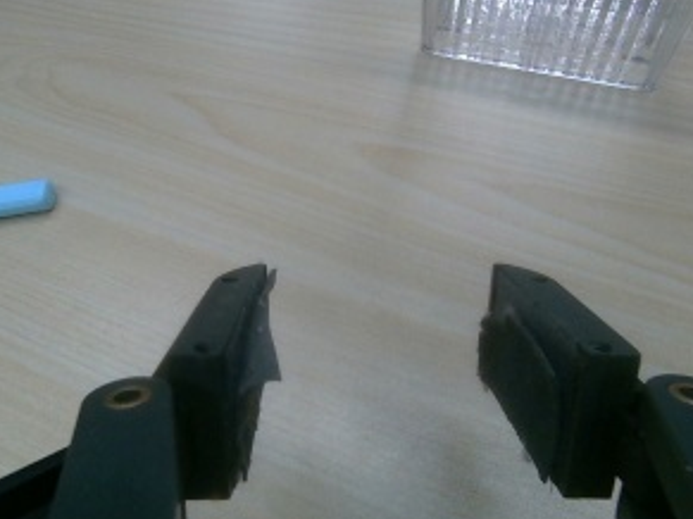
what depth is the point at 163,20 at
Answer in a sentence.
Its depth is about 26.2 centimetres.

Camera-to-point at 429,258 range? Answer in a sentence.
I'd say 16.7 centimetres.

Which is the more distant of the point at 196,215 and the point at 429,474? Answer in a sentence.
That would be the point at 196,215.

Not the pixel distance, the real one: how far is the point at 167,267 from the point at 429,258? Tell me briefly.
Around 8.5 centimetres, point to point.

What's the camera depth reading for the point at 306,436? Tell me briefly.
Looks like 13.4 centimetres.

